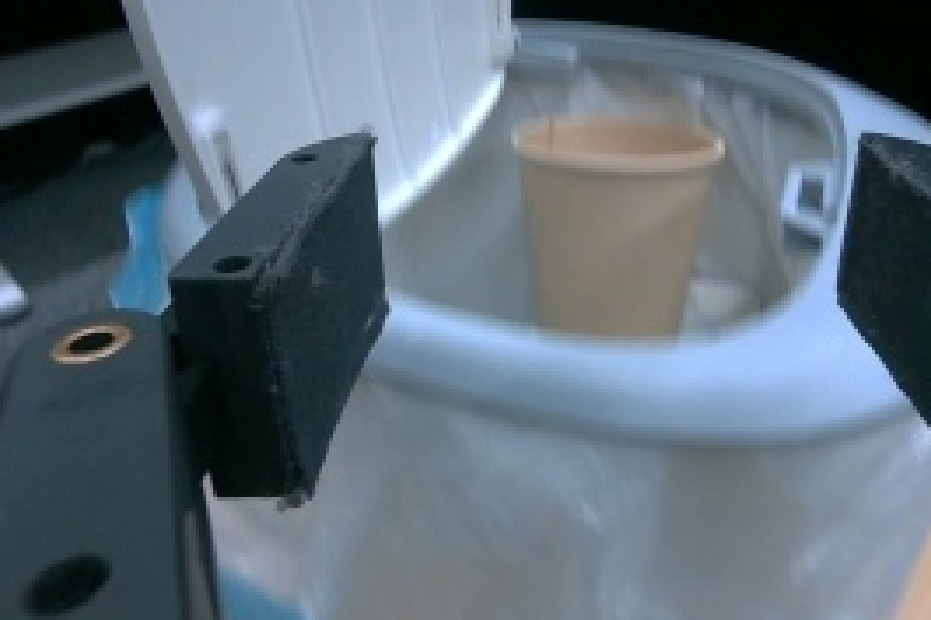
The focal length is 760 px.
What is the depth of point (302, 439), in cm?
7.8
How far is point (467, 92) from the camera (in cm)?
27.8
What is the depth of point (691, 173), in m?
0.25
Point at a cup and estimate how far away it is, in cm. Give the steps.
Position in the image: (621, 222)
Edge pixels: (526, 224), (705, 224)
Apparent span = 705 - 526 = 179 px
True span ≈ 6.2 cm
Depth = focal length × true span / apparent span = 760 × 6.2 / 179 = 26.3 cm
